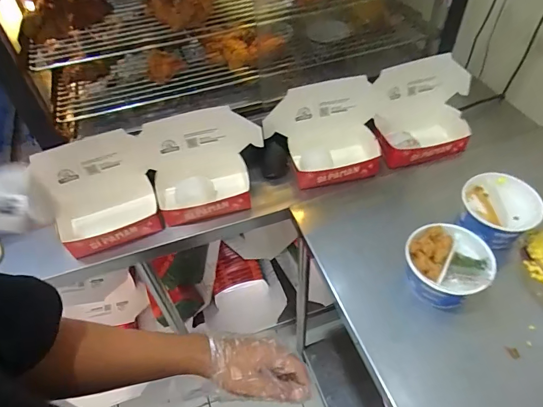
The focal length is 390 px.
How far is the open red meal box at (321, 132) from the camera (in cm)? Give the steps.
Opposite edges: (262, 132), (374, 111)
Physical size ≈ 24.4 cm
Size in pixels = √((374 - 262)² + (132 - 111)²) = 114 px
Depth = focal length × physical size / size in pixels = 390 × 24.4 / 114 = 83.5 cm
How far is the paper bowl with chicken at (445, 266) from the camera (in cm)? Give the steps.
Opposite edges: (406, 263), (496, 263)
Physical size ≈ 14.6 cm
Size in pixels = 496 - 406 = 90 px
Depth = focal length × physical size / size in pixels = 390 × 14.6 / 90 = 63.3 cm
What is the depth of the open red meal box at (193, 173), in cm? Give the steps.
Opposite edges: (149, 164), (263, 137)
Physical size ≈ 24.2 cm
Size in pixels = √((263 - 149)² + (164 - 137)²) = 117 px
Depth = focal length × physical size / size in pixels = 390 × 24.2 / 117 = 80.7 cm
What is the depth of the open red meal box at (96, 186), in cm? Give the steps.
Opposite edges: (80, 139), (116, 246)
Physical size ≈ 22.5 cm
Size in pixels = √((116 - 80)² + (246 - 139)²) = 113 px
Depth = focal length × physical size / size in pixels = 390 × 22.5 / 113 = 77.7 cm
